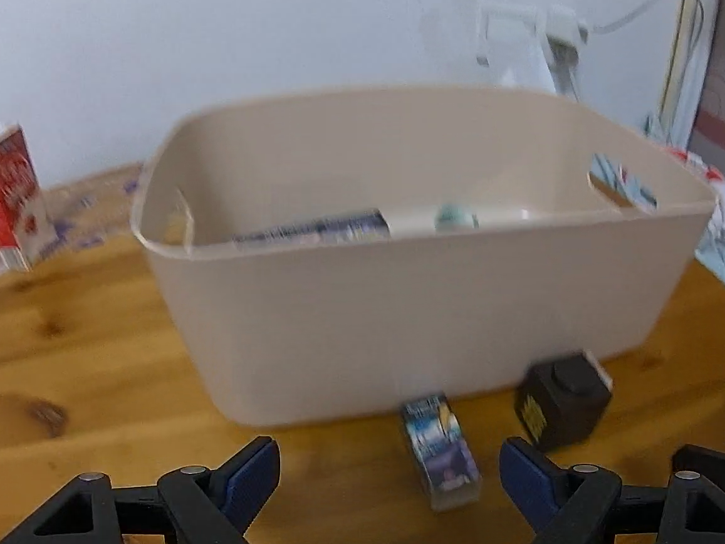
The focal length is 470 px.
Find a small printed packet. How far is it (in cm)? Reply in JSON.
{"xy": [442, 453], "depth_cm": 20.4}
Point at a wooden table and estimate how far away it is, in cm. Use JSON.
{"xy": [47, 375], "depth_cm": 25.5}
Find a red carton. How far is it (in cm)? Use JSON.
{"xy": [7, 199], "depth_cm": 29.7}
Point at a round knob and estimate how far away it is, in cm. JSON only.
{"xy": [564, 403], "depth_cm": 20.5}
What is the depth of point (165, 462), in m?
0.218
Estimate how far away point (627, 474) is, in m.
0.217
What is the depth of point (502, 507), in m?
0.207
